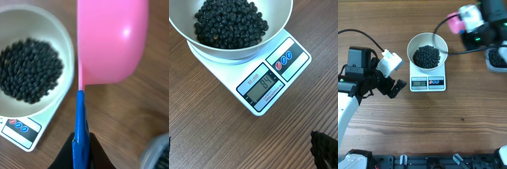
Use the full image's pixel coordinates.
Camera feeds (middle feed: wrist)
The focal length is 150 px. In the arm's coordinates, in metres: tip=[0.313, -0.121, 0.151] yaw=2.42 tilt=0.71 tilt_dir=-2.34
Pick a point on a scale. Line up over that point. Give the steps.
Scale: at (248, 74)
Spot straight below the gripper: (239, 129)
Error right in the picture ≈ 0.014 m
Error up in the picture ≈ 0.088 m
Picture right, in the arm's axes = (cos(yaw), sin(yaw)) = (cos(2.42), sin(2.42)) = (-0.751, 0.661)
Picture up, in the arm's axes = (-sin(yaw), cos(yaw)) = (-0.661, -0.751)
Move = error right · picture right + error up · picture up = 0.014 · (-0.751, 0.661) + 0.088 · (-0.661, -0.751) = (-0.069, -0.057) m
Goal = tip + move = (0.313, -0.121) + (-0.069, -0.057) = (0.244, -0.178) m
Length of the move = √((-0.069)² + (-0.057)²) = 0.089 m
Already lined up (within 0.02 m)? 0.089 ≥ 0.02, so no
